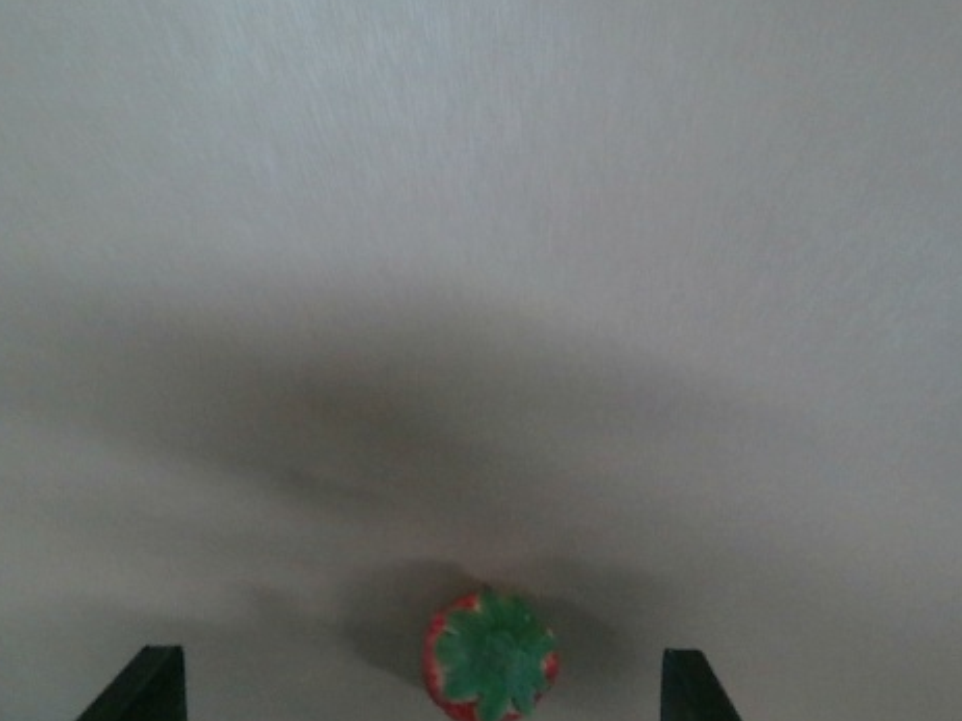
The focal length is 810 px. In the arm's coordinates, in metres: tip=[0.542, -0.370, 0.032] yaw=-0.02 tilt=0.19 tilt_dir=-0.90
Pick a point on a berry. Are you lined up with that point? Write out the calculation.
Berry: at (491, 657)
Spot straight below the gripper: (416, 577)
Offset right in the image ≈ 0.016 m
Offset up in the image ≈ -0.012 m
Image right, in the arm's axes = (cos(yaw), sin(yaw)) = (cos(-0.02), sin(-0.02)) = (1.000, -0.020)
Image up, in the arm's axes = (-sin(yaw), cos(yaw)) = (0.020, 1.000)
Move = offset right * image right + offset up * image up = 0.016 * (1.000, -0.020) + (-0.012) * (0.020, 1.000) = (0.016, -0.012) m
Target = tip + move = (0.542, -0.370) + (0.016, -0.012) = (0.558, -0.382) m
Length of the move = sqrt(0.016^2 + (-0.012)^2) = 0.02000 m
Lined up (within 0.02 m)? 0.02000 >= 0.02, so no
